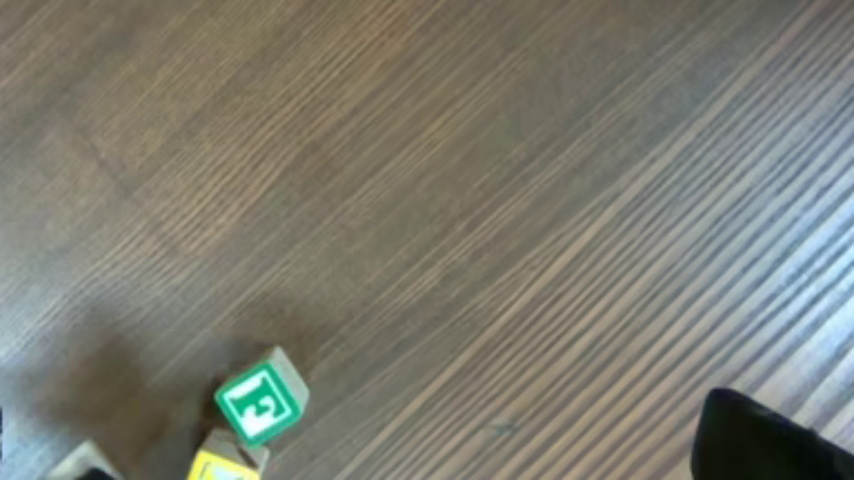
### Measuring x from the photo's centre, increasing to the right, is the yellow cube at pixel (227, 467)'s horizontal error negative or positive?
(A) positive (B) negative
(B) negative

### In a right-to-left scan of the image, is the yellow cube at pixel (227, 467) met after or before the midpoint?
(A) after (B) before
(A) after

